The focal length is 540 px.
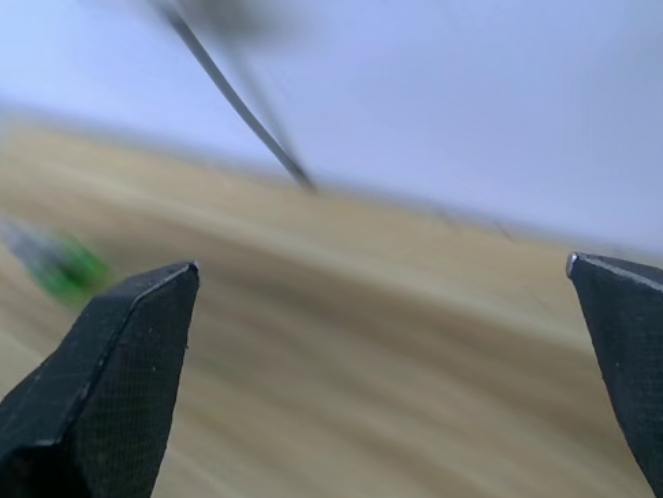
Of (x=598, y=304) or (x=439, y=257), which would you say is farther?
(x=439, y=257)

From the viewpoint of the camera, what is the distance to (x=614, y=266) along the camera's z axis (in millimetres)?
90

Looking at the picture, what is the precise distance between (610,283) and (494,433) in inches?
8.25

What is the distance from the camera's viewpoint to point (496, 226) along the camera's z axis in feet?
1.119

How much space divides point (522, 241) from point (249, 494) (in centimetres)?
22.2

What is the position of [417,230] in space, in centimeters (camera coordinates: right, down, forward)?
(5.9, -1.3, 36.6)

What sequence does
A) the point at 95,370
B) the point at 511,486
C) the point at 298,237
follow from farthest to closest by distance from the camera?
the point at 298,237
the point at 511,486
the point at 95,370

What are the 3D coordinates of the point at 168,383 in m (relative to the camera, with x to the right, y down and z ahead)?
(-0.026, 0.022, 0.088)

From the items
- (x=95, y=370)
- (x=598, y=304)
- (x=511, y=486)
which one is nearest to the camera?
(x=95, y=370)

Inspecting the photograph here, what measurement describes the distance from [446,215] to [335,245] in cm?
8.2

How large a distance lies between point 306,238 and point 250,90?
4.50 inches

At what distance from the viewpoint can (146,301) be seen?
0.260 ft

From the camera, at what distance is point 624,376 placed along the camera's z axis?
0.085m

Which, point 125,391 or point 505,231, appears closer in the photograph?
point 125,391

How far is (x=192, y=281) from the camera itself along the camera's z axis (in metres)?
0.103

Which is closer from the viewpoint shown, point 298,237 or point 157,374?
point 157,374

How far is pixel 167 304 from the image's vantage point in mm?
88

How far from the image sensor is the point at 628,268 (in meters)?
0.086

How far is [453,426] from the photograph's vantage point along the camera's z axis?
28.8cm

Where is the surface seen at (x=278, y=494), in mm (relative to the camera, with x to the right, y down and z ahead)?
(-30, 139, 311)

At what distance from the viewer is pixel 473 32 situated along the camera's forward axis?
0.221m

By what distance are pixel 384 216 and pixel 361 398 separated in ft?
0.424
